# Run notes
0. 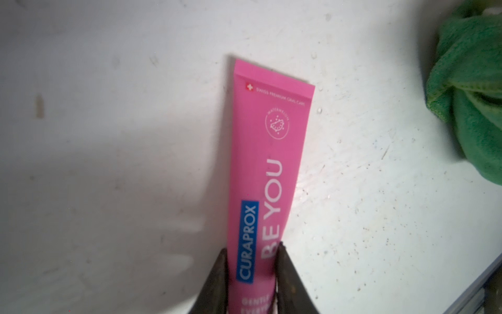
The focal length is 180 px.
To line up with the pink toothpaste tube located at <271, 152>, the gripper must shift right.
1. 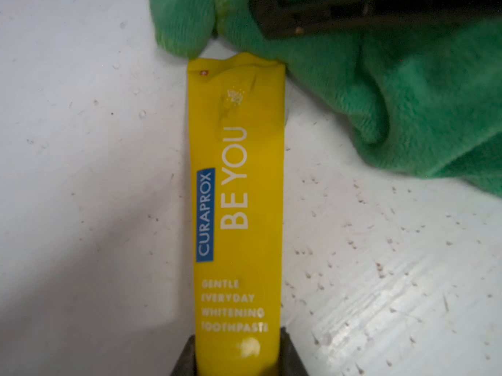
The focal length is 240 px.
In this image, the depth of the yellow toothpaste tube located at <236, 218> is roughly 9 centimetres.
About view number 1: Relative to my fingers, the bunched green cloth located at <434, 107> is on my right.
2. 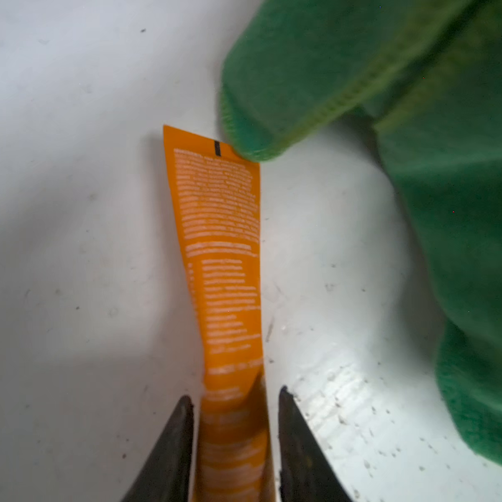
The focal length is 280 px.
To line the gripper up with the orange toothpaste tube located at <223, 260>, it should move 0 centimetres to the left and 4 centimetres up.
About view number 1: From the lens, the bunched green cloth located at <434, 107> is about 7 centimetres away.
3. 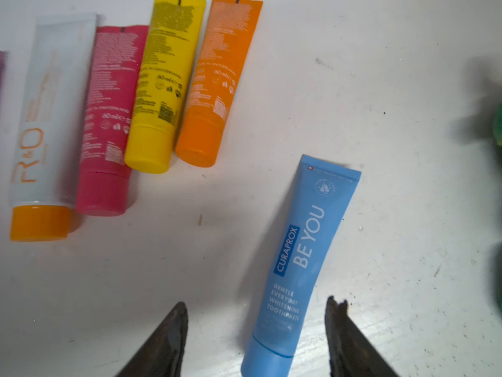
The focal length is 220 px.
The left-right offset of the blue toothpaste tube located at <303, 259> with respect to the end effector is 3 centimetres to the right.
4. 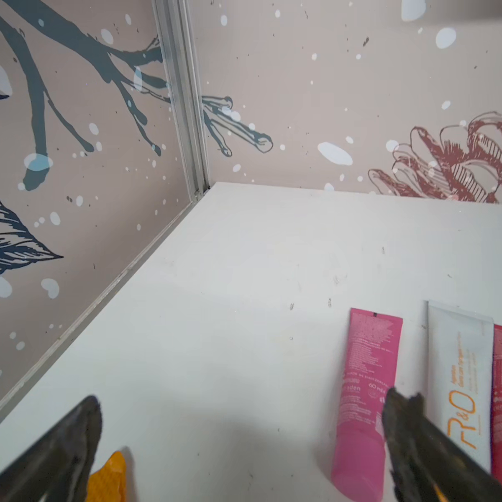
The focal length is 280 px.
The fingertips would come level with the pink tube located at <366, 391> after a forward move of 7 centimetres.
